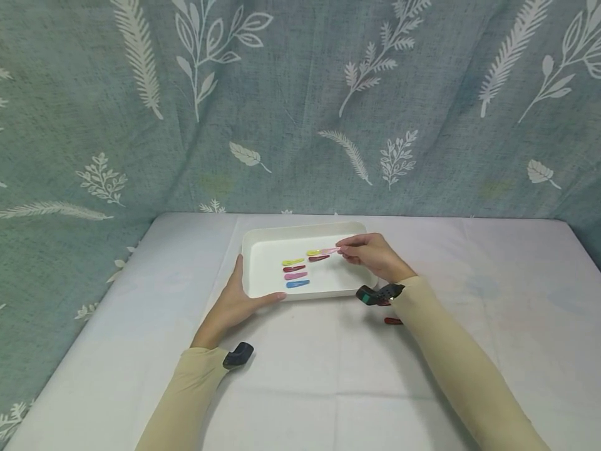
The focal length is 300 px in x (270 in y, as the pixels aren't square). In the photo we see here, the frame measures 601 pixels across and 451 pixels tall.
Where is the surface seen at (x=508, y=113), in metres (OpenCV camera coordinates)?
(0.376, -0.225, 0.513)

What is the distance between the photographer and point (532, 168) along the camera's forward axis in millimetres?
581

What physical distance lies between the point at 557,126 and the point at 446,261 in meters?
0.35

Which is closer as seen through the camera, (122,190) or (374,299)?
(374,299)

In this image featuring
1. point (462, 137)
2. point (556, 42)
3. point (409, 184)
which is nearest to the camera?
point (556, 42)

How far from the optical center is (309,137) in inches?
22.99

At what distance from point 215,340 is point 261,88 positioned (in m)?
0.48

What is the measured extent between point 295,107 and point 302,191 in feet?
0.71

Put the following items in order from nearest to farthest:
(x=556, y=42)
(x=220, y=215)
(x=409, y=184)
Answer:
(x=556, y=42), (x=409, y=184), (x=220, y=215)

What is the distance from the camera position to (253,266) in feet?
2.17

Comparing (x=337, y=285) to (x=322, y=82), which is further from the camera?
(x=337, y=285)

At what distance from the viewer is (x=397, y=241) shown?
64.7 cm

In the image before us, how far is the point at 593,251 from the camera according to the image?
58.2cm

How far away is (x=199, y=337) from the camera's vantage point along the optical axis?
0.49 metres

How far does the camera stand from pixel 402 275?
48.6cm

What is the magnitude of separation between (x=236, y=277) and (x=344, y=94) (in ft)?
1.36

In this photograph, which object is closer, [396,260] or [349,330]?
[396,260]

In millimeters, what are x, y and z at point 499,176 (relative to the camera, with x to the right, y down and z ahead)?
(424, -117, 606)

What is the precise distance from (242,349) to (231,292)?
0.350 feet

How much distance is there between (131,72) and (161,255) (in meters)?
0.41

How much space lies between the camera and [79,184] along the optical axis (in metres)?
0.57

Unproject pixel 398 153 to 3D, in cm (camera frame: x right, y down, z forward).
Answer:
(20.2, -16.3, 60.4)

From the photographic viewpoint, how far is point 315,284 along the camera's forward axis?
0.60 meters
